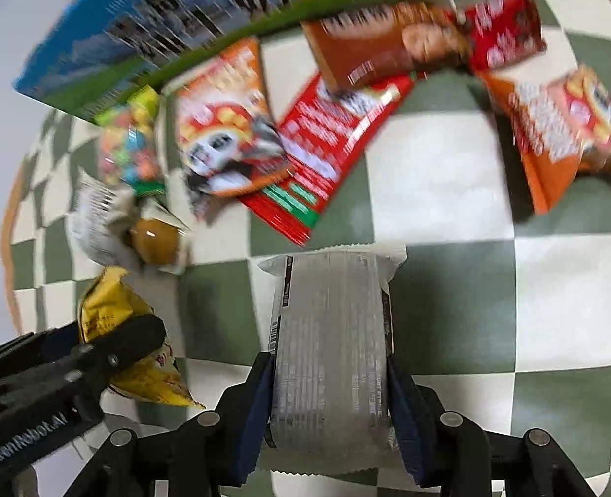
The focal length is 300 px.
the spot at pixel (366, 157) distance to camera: 0.181 meters.
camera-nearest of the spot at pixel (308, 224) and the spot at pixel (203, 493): The spot at pixel (203, 493).
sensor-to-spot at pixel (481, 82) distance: 0.152 meters.
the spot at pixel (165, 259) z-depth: 0.224 meters.
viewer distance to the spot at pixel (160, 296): 0.239 meters.
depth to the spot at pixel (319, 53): 0.174 meters.
